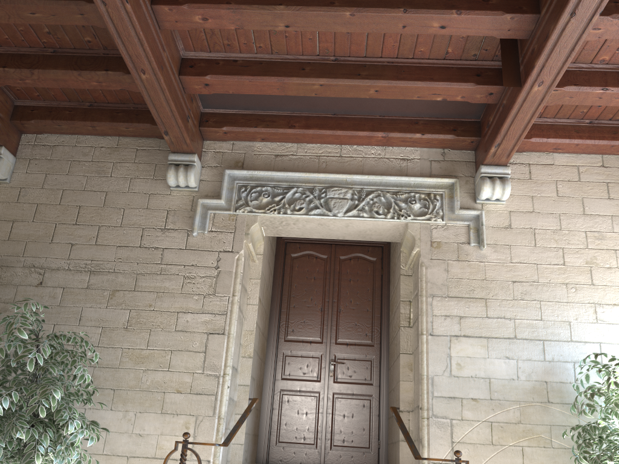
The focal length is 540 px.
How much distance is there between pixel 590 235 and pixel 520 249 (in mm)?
520

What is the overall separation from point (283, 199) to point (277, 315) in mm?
1341

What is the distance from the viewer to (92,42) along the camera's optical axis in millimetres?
3495

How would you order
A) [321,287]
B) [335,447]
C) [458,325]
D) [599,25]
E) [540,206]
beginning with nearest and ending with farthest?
[599,25]
[458,325]
[540,206]
[335,447]
[321,287]

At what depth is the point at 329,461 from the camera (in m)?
4.46

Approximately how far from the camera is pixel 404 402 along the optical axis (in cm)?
384

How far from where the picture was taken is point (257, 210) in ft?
12.9

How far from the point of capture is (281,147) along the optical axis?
13.6 ft

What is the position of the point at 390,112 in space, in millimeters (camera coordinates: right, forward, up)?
(602, 3963, 1068)

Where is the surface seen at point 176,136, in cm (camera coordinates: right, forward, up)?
(-93, 375, 85)

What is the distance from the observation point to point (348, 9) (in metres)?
2.89

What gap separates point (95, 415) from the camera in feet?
11.5

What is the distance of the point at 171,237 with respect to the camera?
154 inches

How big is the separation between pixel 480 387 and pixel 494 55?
212 centimetres

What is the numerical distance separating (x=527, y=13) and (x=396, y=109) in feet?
4.00

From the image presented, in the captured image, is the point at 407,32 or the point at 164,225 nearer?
the point at 407,32

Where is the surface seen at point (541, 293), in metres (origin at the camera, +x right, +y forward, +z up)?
(1.60, 3.68, -0.25)

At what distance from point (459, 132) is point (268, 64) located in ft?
4.87

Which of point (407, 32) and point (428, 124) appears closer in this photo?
point (407, 32)

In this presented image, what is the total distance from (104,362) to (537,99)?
321 cm

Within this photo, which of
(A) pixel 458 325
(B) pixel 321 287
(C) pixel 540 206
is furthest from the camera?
(B) pixel 321 287

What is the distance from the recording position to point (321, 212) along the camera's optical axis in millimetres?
3937

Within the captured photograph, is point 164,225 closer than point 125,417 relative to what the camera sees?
No
